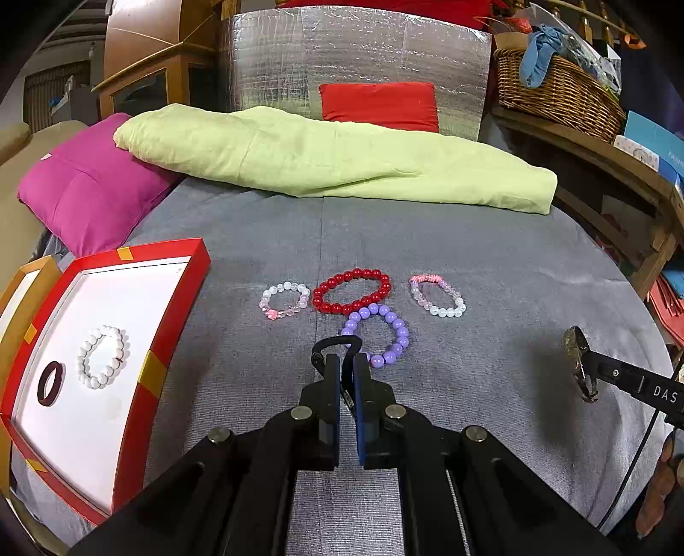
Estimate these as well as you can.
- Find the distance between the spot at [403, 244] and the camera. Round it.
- 12 inches
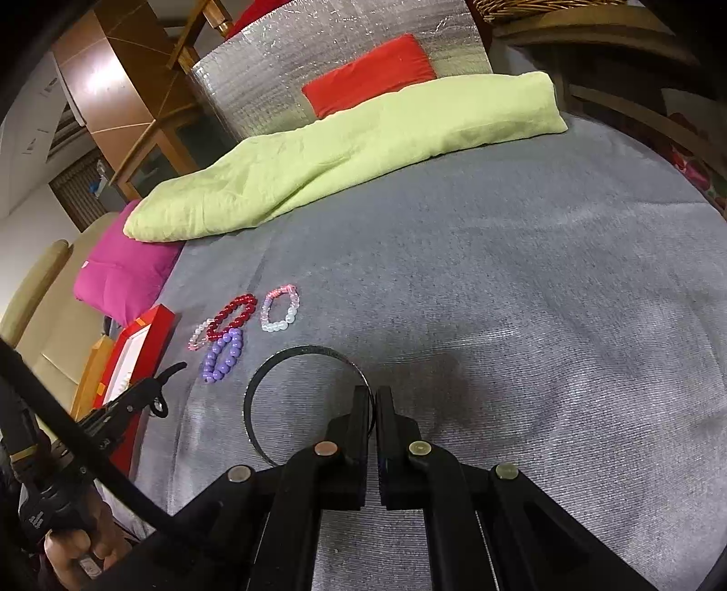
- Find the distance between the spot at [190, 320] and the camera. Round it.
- 13 inches
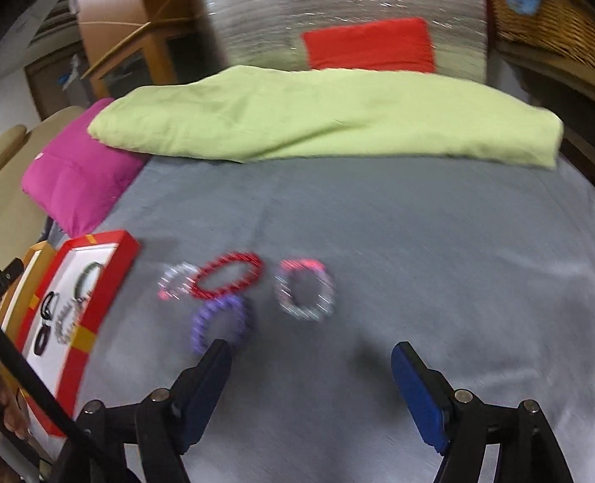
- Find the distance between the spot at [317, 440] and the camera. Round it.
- 5 inches
